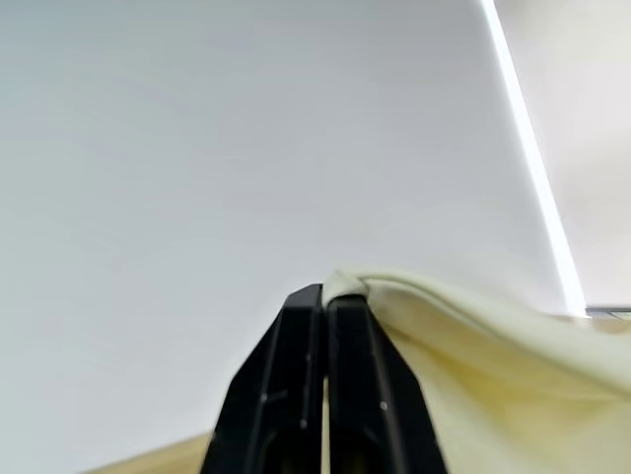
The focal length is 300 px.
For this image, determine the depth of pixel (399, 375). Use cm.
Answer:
about 6.2 centimetres
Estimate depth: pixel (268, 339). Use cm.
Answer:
about 6.7 centimetres
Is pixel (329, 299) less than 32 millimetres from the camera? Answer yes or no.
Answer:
no
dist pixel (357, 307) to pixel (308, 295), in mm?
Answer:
about 15 millimetres
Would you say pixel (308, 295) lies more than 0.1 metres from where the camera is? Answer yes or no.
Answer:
no
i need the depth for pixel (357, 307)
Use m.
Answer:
about 0.074 metres
